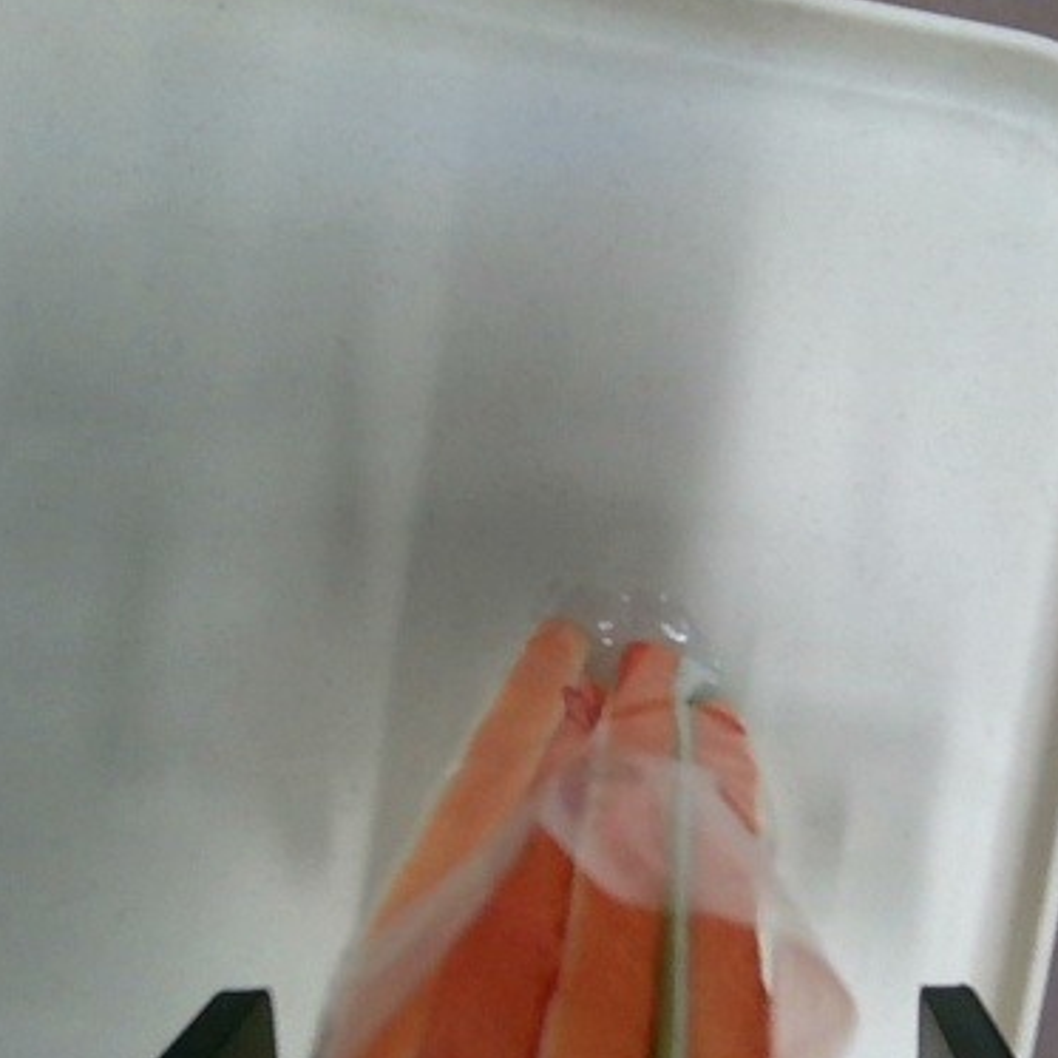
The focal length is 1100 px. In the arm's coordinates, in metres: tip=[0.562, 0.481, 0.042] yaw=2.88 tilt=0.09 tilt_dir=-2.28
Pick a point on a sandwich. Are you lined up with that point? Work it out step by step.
Sandwich: at (582, 1016)
Where the gripper would land: (607, 998)
Gap right in the image ≈ -0.001 m
Gap up in the image ≈ 0.011 m
Image right, in the arm's axes = (cos(yaw), sin(yaw)) = (cos(2.88), sin(2.88)) = (-0.966, 0.259)
Image up, in the arm's axes = (-sin(yaw), cos(yaw)) = (-0.259, -0.966)
Move = gap right · image right + gap up · image up = -0.001 · (-0.966, 0.259) + 0.011 · (-0.259, -0.966) = (-0.002, -0.011) m
New position = tip + move = (0.562, 0.481) + (-0.002, -0.011) = (0.560, 0.470) m
Distance to move = √((-0.002)² + (-0.011)²) = 0.011 m
Lined up (within 0.02 m)? 0.011 < 0.02, so yes
